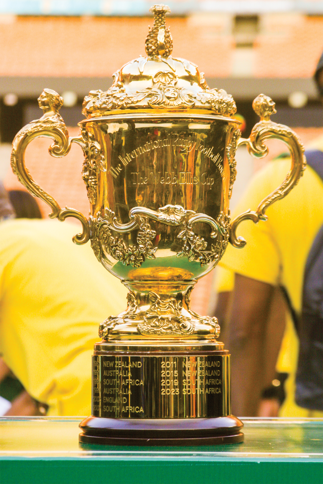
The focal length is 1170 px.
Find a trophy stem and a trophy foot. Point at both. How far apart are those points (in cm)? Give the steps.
Trophy stem: pixel (159, 314), depth: about 130.8 cm
Trophy foot: pixel (162, 431), depth: about 123.8 cm
Gap in the image plane: about 12.0 cm
Depth gap = 130.8 - 123.8 = 7.0 cm
Distance = sqrt(gap in the image plane^2 + depth gap^2) = sqrt(12.0^2 + 7.0^2) = 13.9 cm
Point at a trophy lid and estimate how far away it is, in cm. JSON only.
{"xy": [159, 83], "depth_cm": 128.8}
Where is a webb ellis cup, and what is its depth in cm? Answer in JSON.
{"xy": [157, 238], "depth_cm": 127.1}
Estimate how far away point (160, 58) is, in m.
1.330
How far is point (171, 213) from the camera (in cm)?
126.6
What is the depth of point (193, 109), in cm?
127.7
